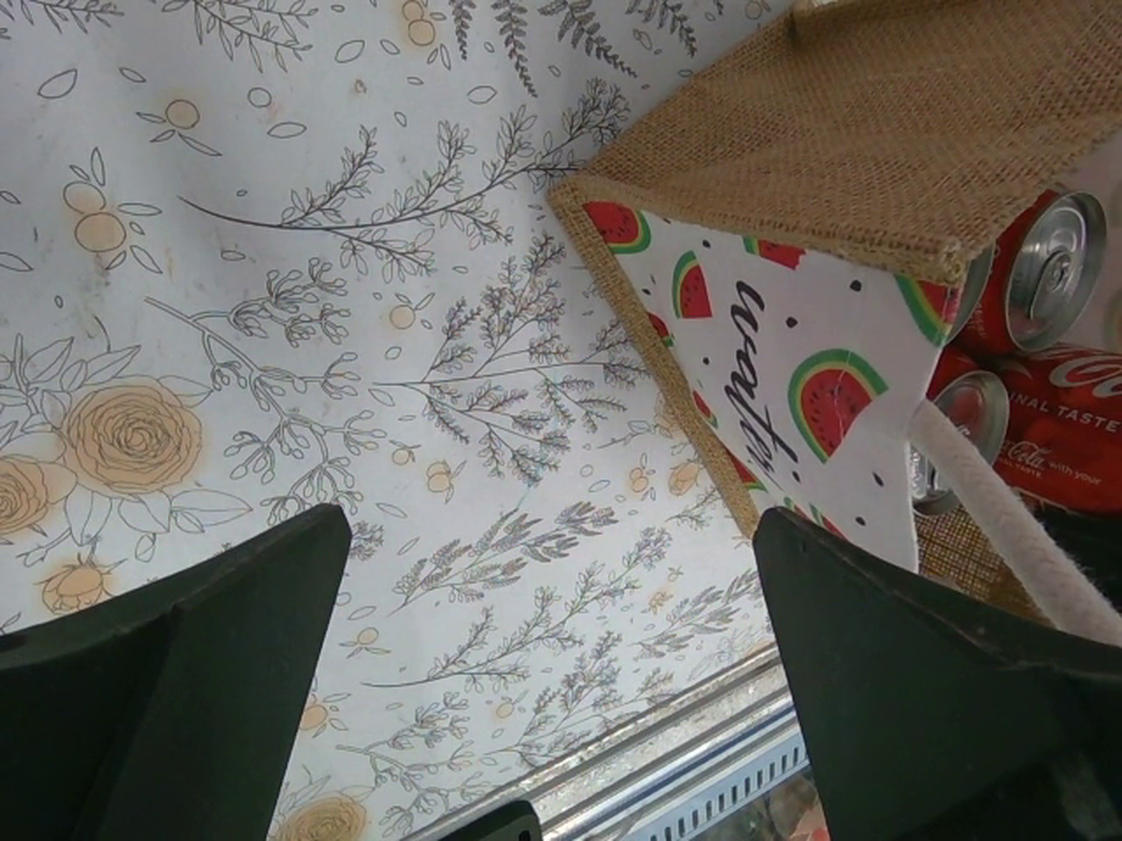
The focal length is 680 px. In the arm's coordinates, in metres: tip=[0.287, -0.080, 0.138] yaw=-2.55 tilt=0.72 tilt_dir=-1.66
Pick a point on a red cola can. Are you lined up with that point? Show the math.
Red cola can: pixel (1045, 267)
Where the gripper would land if it went straight down: (389, 379)
Gap right in the picture ≈ 0.187 m
Gap up in the picture ≈ 0.045 m
Picture right, in the arm's axes = (cos(yaw), sin(yaw)) = (cos(-2.55), sin(-2.55)) = (-0.830, -0.558)
Picture up, in the arm's axes = (-sin(yaw), cos(yaw)) = (0.558, -0.830)
Move = gap right × picture right + gap up × picture up = 0.187 × (-0.830, -0.558) + 0.045 × (0.558, -0.830) = (-0.130, -0.142) m
Goal = tip + move = (0.287, -0.080) + (-0.130, -0.142) = (0.157, -0.222) m
Length of the move = √((-0.130)² + (-0.142)²) = 0.193 m
Lined up (within 0.02 m)? 0.193 ≥ 0.02, so no
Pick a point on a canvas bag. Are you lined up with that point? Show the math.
Canvas bag: pixel (847, 158)
Where the gripper would land if it went straight down: (389, 379)
Gap right in the picture ≈ 0.112 m
Gap up in the picture ≈ 0.077 m
Picture right, in the arm's axes = (cos(yaw), sin(yaw)) = (cos(-2.55), sin(-2.55)) = (-0.830, -0.558)
Picture up, in the arm's axes = (-sin(yaw), cos(yaw)) = (0.558, -0.830)
Move = gap right × picture right + gap up × picture up = 0.112 × (-0.830, -0.558) + 0.077 × (0.558, -0.830) = (-0.050, -0.126) m
Goal = tip + move = (0.287, -0.080) + (-0.050, -0.126) = (0.237, -0.206) m
Length of the move = √((-0.050)² + (-0.126)²) = 0.136 m
Lined up (within 0.02 m)? 0.136 ≥ 0.02, so no
